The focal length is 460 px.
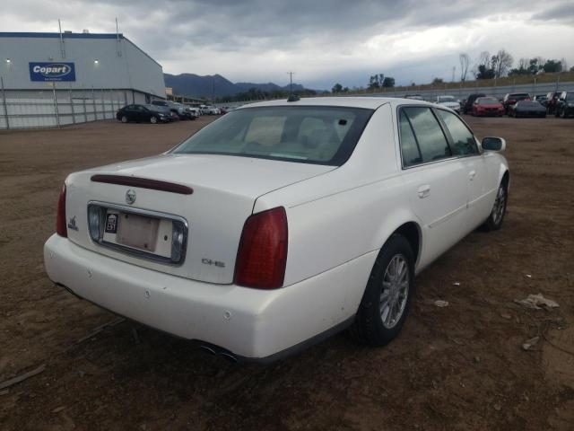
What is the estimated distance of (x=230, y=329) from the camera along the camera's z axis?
2041mm

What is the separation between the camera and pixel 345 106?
128 inches

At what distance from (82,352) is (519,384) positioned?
102 inches

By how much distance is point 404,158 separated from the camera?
3154mm

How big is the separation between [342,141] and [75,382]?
2.08 meters

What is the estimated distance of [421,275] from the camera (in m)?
4.13

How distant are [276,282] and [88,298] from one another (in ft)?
4.01

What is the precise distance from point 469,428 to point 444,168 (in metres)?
2.04

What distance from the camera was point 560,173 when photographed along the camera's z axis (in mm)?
9383

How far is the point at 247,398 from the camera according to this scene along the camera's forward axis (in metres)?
2.44

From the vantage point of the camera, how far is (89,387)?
254 centimetres

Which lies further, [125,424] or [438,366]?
[438,366]

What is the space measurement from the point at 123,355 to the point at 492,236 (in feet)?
13.7

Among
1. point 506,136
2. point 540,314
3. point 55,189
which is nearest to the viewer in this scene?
point 540,314

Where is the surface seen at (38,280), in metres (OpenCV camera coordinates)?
(-2.16, 0.56, 4.00)

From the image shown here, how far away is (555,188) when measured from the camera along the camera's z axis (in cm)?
797

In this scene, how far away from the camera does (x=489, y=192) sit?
4699mm

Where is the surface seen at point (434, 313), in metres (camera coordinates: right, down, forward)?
(1.09, 0.73, 3.41)

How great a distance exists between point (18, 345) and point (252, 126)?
215 cm

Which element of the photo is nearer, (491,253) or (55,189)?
(491,253)

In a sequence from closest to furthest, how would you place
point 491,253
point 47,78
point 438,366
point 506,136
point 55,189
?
1. point 438,366
2. point 491,253
3. point 55,189
4. point 506,136
5. point 47,78

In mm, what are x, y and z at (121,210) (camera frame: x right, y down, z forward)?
(-879, -26, 2449)
